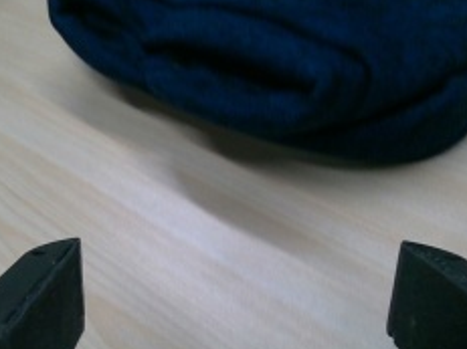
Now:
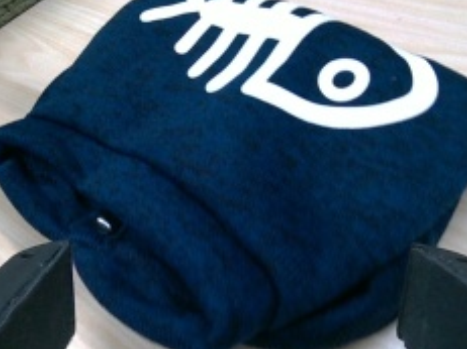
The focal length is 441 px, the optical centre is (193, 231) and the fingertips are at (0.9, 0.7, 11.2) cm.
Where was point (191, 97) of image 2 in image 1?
out of view
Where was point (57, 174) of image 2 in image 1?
[121, 27]
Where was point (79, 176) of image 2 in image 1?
[143, 30]
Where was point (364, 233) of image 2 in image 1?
[443, 33]
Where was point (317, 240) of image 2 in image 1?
[399, 37]
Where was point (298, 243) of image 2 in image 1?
[383, 37]
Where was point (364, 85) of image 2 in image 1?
out of view
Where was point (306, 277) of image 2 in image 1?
[393, 63]
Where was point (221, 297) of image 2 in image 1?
[322, 62]
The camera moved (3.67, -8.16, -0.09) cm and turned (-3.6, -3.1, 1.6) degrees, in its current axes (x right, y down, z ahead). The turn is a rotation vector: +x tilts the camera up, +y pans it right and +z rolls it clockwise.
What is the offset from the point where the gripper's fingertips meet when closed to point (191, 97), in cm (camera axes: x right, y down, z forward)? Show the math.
Same point in image 1: out of view, so can't triangulate
Estimated depth ≈ 19.8 cm
Right of the camera = (x − centre x) × depth / focal length = (191 − 193) × 19.8 / 441 = -0.1 cm
Down from the camera = (y − centre y) × depth / focal length = (97 − 231) × 19.8 / 441 = -6.0 cm
From the fingertips = (right, down, depth) − fingertips = (-0.1, -6.0, 19.8) − (0.9, 0.7, 11.2) = (-1.0, -6.7, 8.6) cm
Would the fingertips close on that exact spot? no
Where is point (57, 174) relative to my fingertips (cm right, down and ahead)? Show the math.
Same point in image 1: (121, 27)
Lens distortion: small
With the camera's turn undone = (121, 27) rotated by (3.6, 3.1, -1.6) degrees = (137, -4)
Disparity in y = -4 − 174 = -178 px
Pixels from centre = -4 − 231 = -235 px
Depth = (focal length × move down − pixels from centre × move ahead) / disparity = (441 × (-8.16) − (-235) × (-0.09)) / (-178) = (-3598.56 − 21.15) / (-178) = -3619.71 / (-178) = 20.3 cm
Right of the camera = (x − centre x) × depth / focal length = (57 − 193) × 20.3 / 441 = -6.3 cm
Down from the camera = (y − centre y) × depth / focal length = (174 − 231) × 20.3 / 441 = -2.6 cm
From the fingertips = (right, down, depth) − fingertips = (-6.3, -2.6, 20.3) − (0.9, 0.7, 11.2) = (-7.2, -3.3, 9.1) cm
Would the fingertips close on that exact spot? no
